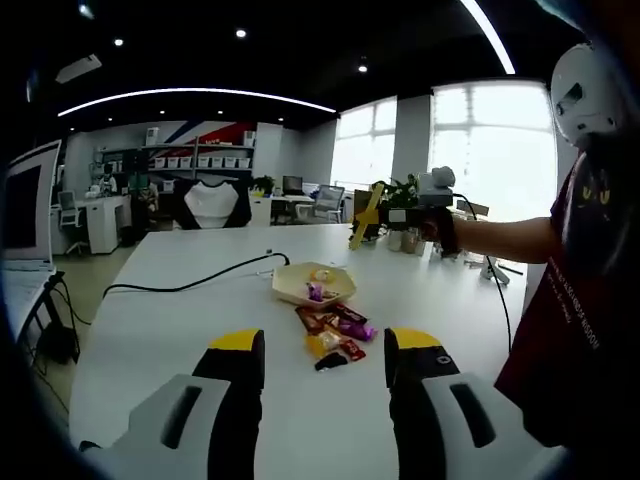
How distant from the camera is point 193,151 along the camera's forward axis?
378.4cm

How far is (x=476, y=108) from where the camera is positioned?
5.490 feet

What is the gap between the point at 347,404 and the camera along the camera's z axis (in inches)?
8.26

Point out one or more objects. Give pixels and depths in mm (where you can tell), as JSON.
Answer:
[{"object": "white table", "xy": [199, 331], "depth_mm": 299}, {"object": "beige tray", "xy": [312, 284]}, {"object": "snack wrappers", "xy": [334, 338], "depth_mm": 330}, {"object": "black cable", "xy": [189, 285]}]

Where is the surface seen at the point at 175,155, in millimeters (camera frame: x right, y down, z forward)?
(-3469, -1889, 3649)

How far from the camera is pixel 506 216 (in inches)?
64.07

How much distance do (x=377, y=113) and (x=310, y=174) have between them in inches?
92.56

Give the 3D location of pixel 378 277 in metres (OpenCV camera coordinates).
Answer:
(0.163, 0.124, 0.633)

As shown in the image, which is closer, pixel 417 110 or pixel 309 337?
pixel 309 337

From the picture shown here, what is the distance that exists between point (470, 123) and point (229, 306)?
2.84 metres

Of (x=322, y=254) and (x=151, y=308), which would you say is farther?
(x=322, y=254)

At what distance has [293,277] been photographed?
55.8cm

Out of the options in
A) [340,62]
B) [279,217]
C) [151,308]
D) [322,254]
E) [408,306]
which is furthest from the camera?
[279,217]

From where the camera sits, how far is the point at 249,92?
8.954 ft

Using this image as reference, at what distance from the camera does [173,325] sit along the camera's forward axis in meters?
0.29

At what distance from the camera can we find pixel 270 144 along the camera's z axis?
4.67 m

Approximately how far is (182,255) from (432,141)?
9.409 feet

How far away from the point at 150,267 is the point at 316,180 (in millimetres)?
4546
